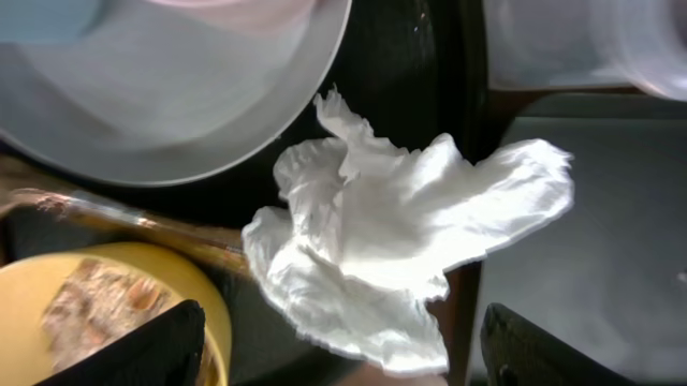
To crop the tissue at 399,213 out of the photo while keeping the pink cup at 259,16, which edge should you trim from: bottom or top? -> Bottom
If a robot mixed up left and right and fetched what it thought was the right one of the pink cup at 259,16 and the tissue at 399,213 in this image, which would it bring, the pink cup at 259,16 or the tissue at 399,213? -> The pink cup
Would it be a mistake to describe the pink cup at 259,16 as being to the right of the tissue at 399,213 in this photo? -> Yes
